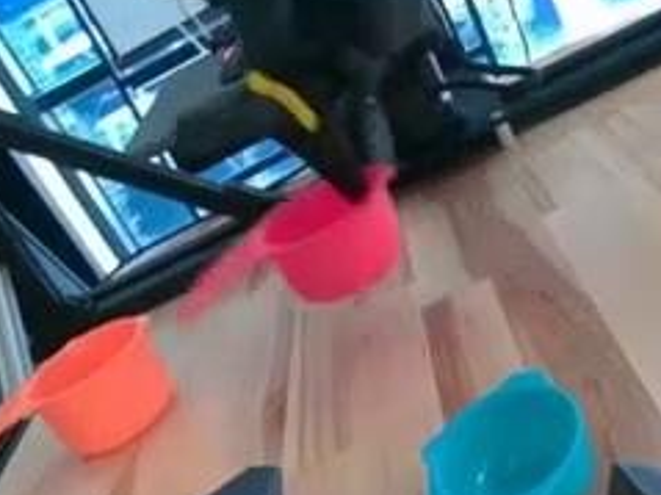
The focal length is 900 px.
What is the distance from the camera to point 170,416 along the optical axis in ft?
1.87

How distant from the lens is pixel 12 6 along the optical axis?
3461 mm

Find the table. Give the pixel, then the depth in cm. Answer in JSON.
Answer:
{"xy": [369, 430], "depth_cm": 43.8}

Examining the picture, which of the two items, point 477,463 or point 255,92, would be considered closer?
point 477,463

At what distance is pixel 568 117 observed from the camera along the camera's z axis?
0.70m

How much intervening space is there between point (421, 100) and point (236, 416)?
31.6 centimetres

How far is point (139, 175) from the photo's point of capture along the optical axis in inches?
29.54

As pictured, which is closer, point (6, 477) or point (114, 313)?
point (6, 477)

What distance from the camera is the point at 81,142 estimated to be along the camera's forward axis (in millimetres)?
754

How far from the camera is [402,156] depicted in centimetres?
73.8

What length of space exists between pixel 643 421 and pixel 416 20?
244 mm

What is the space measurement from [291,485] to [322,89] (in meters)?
0.21

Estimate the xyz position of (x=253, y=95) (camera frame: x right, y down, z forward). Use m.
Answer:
(-0.038, -0.075, 0.462)

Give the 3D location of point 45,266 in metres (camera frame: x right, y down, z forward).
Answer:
(-0.246, 0.019, 0.793)

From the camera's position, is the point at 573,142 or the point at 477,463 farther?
the point at 573,142

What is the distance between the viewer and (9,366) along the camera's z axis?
2.338 ft

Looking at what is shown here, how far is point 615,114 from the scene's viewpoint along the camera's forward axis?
65.8 centimetres

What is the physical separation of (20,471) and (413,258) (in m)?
0.30
